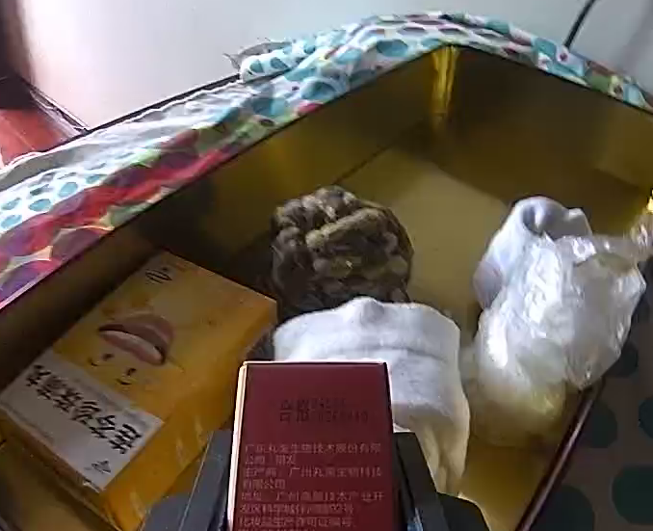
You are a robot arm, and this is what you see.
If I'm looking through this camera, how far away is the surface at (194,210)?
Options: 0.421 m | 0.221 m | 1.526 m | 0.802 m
0.221 m
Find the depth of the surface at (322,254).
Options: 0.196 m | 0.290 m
0.196 m
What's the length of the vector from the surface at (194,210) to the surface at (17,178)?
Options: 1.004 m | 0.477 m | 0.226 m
0.477 m
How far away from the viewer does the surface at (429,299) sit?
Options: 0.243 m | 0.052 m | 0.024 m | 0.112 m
0.243 m
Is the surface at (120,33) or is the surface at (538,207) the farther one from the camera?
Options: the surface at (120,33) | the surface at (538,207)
the surface at (120,33)
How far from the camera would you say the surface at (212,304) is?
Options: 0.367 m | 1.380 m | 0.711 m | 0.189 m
0.189 m
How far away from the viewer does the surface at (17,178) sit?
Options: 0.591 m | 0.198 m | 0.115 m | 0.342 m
0.591 m
